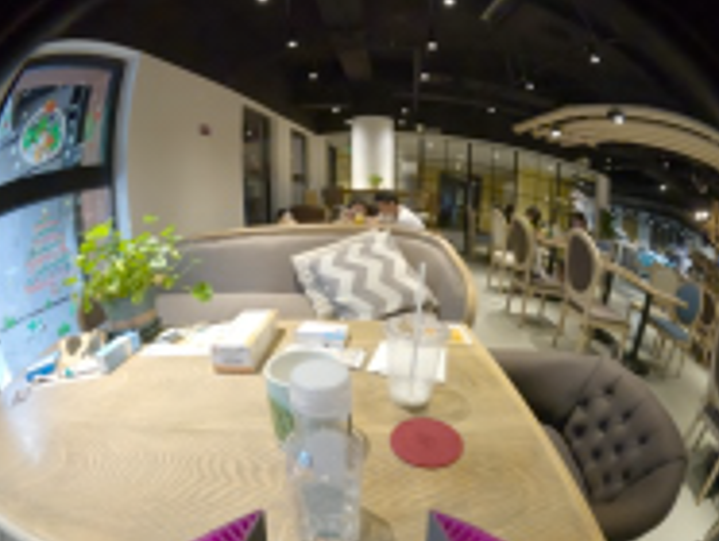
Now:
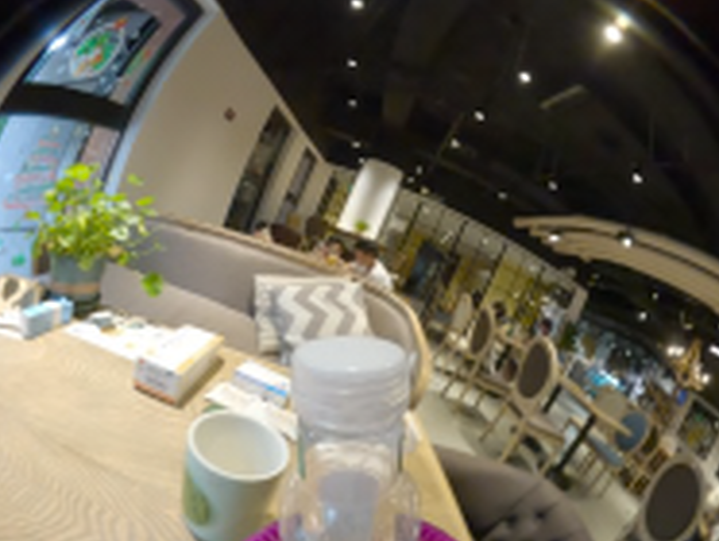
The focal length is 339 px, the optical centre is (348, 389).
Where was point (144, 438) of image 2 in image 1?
[235, 401]
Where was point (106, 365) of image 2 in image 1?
[186, 364]
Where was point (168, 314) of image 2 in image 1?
[226, 313]
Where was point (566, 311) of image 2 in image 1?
[595, 200]
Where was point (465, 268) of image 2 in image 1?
[489, 186]
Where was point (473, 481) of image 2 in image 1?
[540, 374]
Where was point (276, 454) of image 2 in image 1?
[341, 369]
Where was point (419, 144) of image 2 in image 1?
[394, 88]
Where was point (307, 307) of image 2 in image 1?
[347, 267]
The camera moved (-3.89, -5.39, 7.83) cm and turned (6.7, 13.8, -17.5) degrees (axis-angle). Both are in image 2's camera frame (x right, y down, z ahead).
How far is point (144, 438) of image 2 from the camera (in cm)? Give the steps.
Match in image 1: (235, 401)
Lens distortion: too large to triangulate
Depth by eye: about 33.6 cm
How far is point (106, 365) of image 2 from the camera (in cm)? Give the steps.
Match in image 1: (186, 364)
Lens distortion: too large to triangulate
Depth by eye: about 41.0 cm
